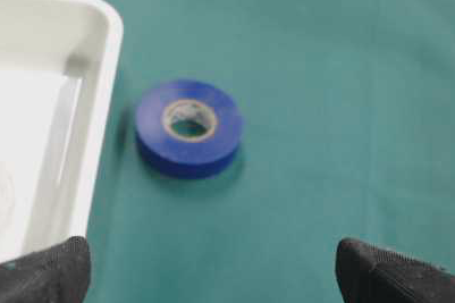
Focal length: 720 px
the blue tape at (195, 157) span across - 0.072 meters
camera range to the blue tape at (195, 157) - 0.481 meters
